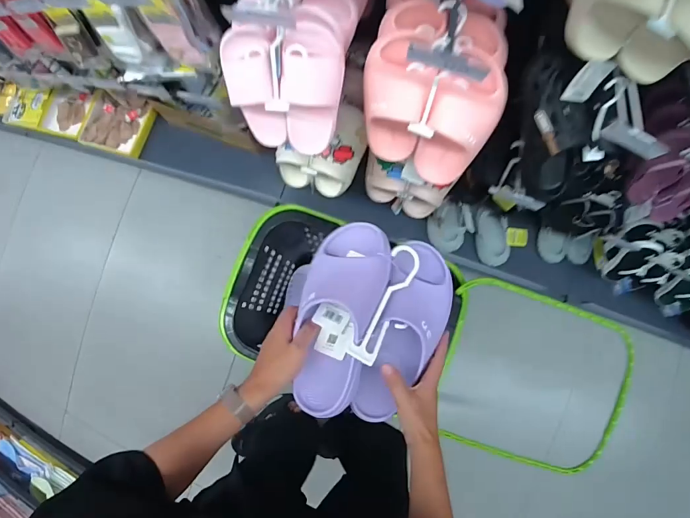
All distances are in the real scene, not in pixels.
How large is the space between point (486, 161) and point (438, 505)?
2.422ft

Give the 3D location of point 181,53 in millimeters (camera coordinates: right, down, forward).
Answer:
(-308, -401, 668)

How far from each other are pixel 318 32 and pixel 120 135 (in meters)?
1.113

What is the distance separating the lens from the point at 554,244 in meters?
1.216

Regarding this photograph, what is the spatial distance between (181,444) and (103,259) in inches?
48.61

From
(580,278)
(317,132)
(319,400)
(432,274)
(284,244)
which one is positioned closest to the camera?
(319,400)

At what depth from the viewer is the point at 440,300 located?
0.545m

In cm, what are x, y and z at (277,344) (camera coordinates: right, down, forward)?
(-8.4, 10.9, 50.1)

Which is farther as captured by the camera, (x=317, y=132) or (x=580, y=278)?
(x=580, y=278)

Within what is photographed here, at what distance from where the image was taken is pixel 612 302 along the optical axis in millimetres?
1225

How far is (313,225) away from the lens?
1.016m

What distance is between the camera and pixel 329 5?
1.856 feet

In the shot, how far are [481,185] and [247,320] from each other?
675 mm

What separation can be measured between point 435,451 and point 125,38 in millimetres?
865

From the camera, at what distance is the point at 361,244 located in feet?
1.776

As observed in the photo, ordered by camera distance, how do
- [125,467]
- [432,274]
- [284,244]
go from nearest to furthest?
[125,467] → [432,274] → [284,244]

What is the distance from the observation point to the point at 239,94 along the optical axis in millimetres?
586

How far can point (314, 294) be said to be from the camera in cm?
50.2

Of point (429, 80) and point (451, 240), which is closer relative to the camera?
point (429, 80)

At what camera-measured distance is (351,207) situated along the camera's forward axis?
3.708 feet

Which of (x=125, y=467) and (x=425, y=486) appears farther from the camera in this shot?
(x=425, y=486)

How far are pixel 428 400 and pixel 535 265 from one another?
3.026 ft

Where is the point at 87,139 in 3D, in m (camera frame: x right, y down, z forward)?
(-0.960, -0.448, 1.256)
